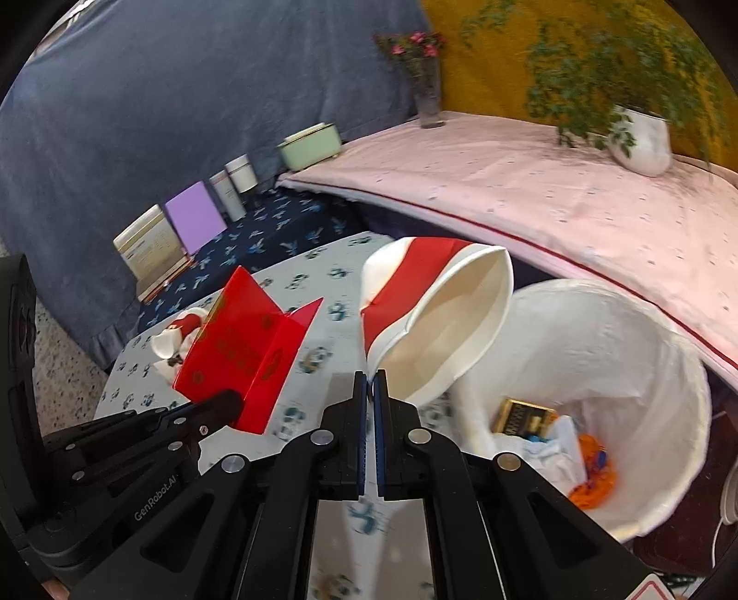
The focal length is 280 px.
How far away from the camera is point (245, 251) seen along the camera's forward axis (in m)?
0.67

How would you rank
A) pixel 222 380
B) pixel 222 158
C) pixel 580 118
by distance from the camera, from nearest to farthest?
pixel 222 380, pixel 580 118, pixel 222 158

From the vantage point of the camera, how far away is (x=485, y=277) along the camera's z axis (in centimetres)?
13.6

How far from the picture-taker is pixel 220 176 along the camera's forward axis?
809mm

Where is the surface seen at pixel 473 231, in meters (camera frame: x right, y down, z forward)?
(0.135, -0.105, 0.352)

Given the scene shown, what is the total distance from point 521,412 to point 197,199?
42.78 inches

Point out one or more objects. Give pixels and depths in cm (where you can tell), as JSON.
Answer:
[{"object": "gold box", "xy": [526, 416], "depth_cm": 33.9}, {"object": "crushed red-and-white paper cup", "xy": [438, 314]}, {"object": "white trash bin", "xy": [646, 369]}]

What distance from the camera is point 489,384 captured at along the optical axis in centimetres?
28.6

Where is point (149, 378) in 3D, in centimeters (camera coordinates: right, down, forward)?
(-37.9, 11.7, 37.1)

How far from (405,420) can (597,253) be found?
286 mm

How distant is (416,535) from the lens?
0.491 ft

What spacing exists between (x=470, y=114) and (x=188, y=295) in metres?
1.17

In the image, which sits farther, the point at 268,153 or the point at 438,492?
the point at 268,153

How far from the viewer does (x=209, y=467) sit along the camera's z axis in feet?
0.75

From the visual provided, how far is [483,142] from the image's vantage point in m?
0.60

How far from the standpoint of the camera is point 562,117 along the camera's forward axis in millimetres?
377

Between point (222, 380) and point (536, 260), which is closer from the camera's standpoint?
point (222, 380)

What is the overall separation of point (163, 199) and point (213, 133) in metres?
0.29
